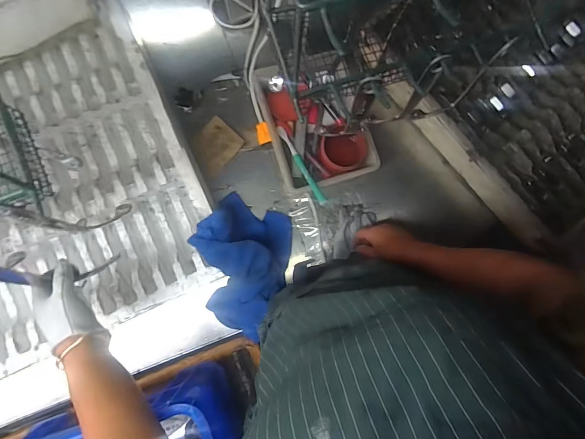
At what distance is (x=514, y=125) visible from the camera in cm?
63.2

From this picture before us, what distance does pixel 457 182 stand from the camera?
2.274 feet

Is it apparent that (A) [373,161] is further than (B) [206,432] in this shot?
Yes

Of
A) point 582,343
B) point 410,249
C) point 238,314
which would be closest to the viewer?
point 582,343

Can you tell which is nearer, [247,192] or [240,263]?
[240,263]

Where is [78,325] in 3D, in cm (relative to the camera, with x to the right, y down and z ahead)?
(-24.1, 12.0, 42.0)

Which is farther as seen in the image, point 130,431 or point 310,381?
point 130,431

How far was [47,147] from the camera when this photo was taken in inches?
24.78

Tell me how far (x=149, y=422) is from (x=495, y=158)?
67.1 cm

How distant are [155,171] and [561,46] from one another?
2.622 feet

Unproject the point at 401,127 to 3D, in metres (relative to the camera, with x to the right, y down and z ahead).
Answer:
(0.226, -0.189, 0.709)

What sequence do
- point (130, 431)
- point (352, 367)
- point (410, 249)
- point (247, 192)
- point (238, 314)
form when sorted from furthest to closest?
1. point (247, 192)
2. point (238, 314)
3. point (410, 249)
4. point (130, 431)
5. point (352, 367)

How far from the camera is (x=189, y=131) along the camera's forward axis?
27.07 inches

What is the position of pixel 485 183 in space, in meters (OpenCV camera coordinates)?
(0.359, -0.066, 0.630)

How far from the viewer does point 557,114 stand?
2.084 feet

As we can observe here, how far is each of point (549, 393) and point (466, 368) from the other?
45 millimetres

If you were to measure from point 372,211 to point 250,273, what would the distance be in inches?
10.69

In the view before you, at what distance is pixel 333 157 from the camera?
66.2 cm

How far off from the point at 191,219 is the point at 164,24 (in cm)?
40.8

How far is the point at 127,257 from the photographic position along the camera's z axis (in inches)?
24.45

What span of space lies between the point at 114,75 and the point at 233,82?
20.5 centimetres

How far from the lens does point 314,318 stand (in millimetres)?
372

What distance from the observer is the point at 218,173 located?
0.685m
